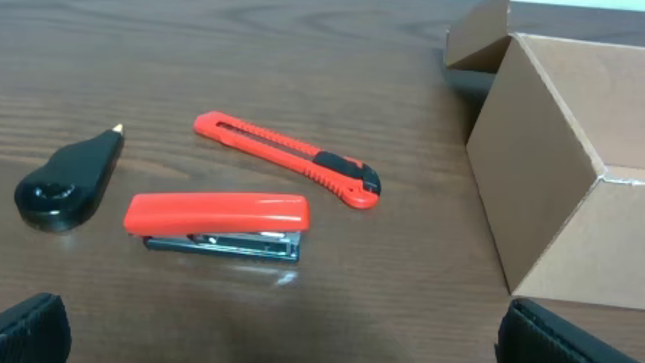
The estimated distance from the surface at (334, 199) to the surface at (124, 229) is 5 inches.
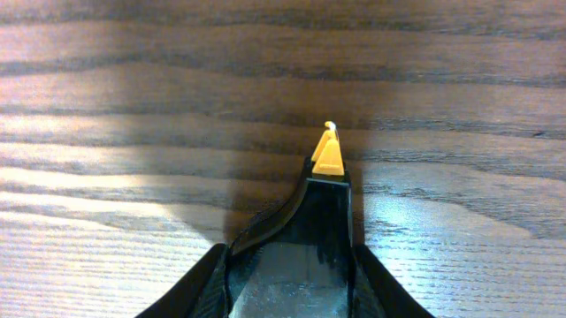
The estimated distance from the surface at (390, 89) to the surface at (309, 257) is 2 inches.
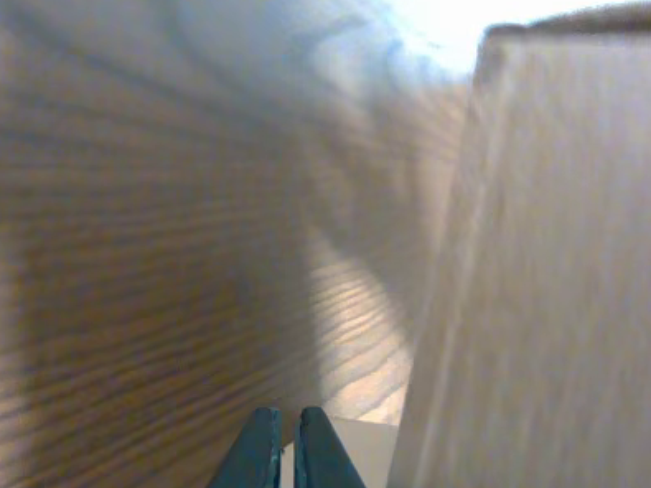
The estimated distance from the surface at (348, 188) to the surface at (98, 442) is 9 inches.
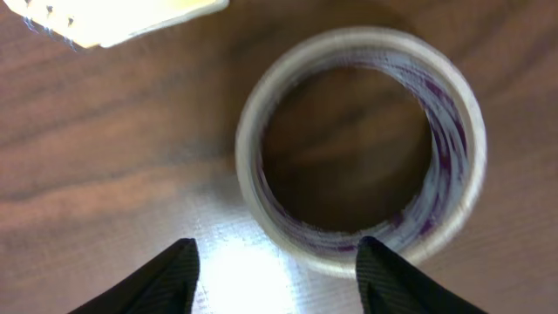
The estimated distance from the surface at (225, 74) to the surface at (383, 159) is 3 inches.
